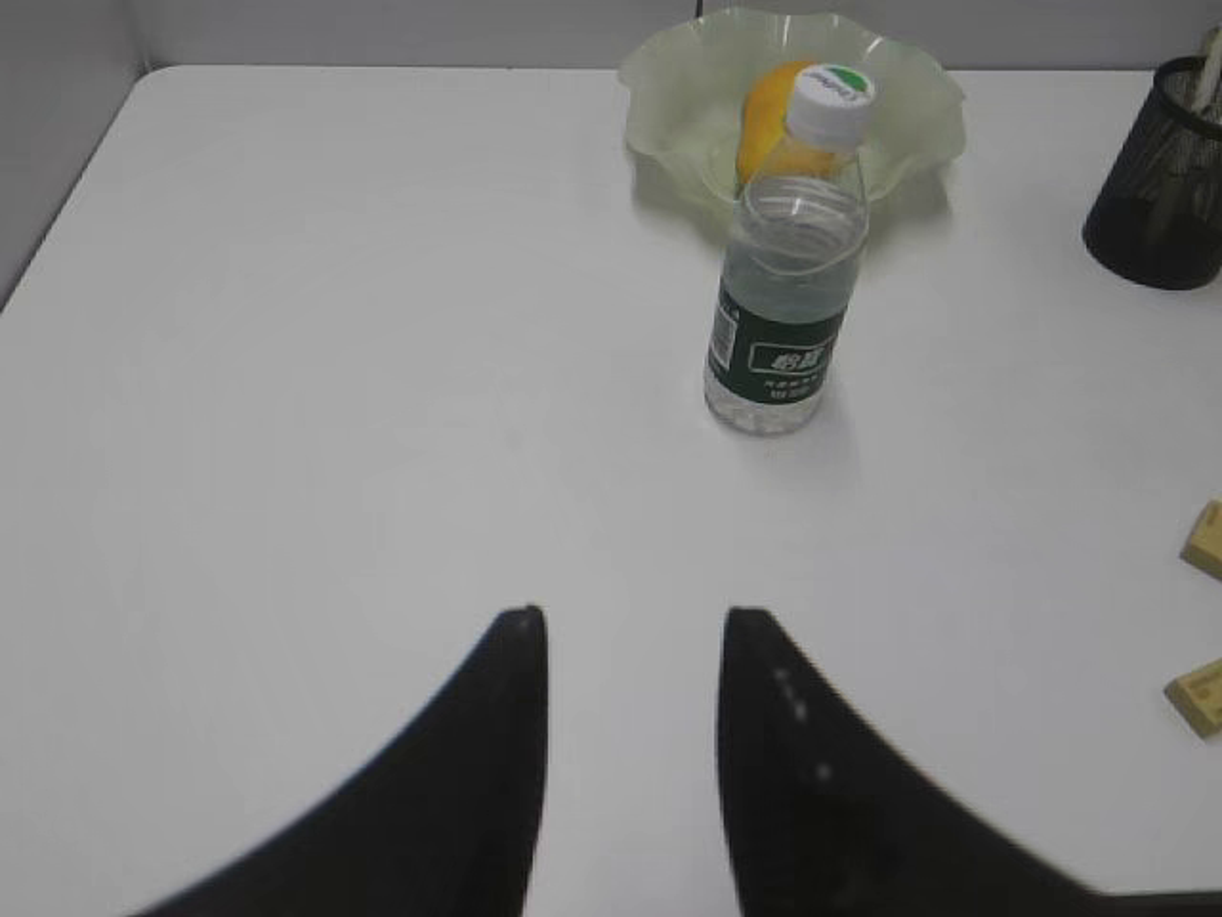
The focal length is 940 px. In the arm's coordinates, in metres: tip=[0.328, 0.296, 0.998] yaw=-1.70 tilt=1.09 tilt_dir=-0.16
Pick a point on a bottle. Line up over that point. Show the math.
Bottle: pixel (781, 287)
Where the gripper would land: below the picture
Offset right in the picture ≈ 0.074 m
Offset up in the picture ≈ 0.246 m
Picture right, in the arm's axes = (cos(yaw), sin(yaw)) = (cos(-1.70), sin(-1.70)) = (-0.129, -0.992)
Picture up, in the arm's axes = (-sin(yaw), cos(yaw)) = (0.992, -0.129)
Move = offset right * picture right + offset up * picture up = 0.074 * (-0.129, -0.992) + 0.246 * (0.992, -0.129) = (0.234, -0.105) m
New position = tip + move = (0.328, 0.296) + (0.234, -0.105) = (0.562, 0.191) m
Length of the move = sqrt(0.234^2 + (-0.105)^2) = 0.256 m
Lined up already (within 0.02 m)? 0.256 >= 0.02, so no
